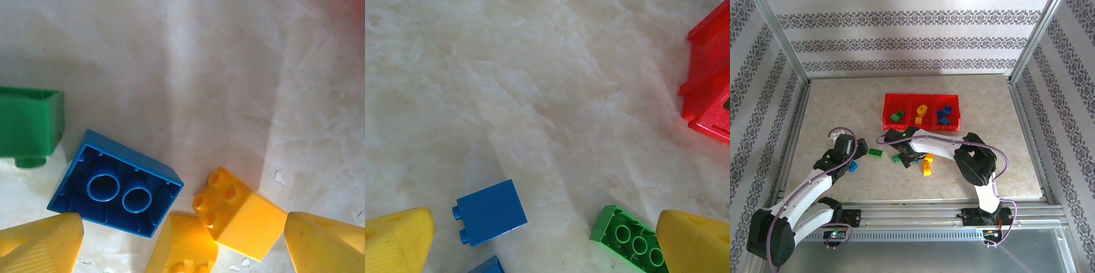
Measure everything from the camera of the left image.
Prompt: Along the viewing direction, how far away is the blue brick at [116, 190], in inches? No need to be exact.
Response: 4 inches

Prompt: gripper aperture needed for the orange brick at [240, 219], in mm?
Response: 30 millimeters

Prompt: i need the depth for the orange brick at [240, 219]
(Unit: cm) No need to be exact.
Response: 11 centimeters

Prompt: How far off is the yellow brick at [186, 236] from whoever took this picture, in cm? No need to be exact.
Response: 13 centimeters

